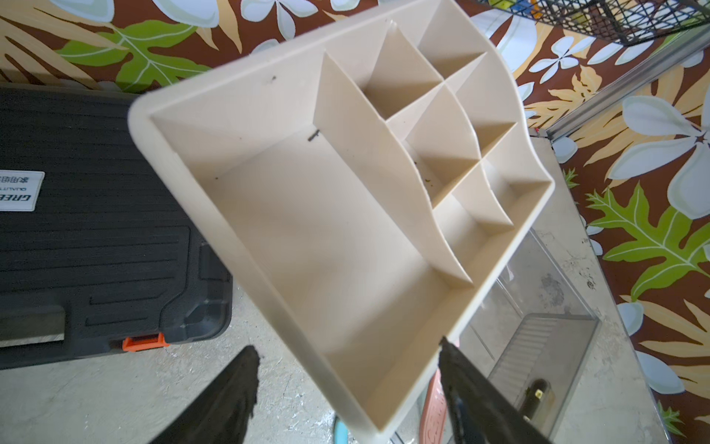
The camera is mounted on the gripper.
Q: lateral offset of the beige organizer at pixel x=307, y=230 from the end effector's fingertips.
left: 2.7 cm
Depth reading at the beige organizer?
about 14.6 cm
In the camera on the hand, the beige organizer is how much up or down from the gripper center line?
up: 1.6 cm
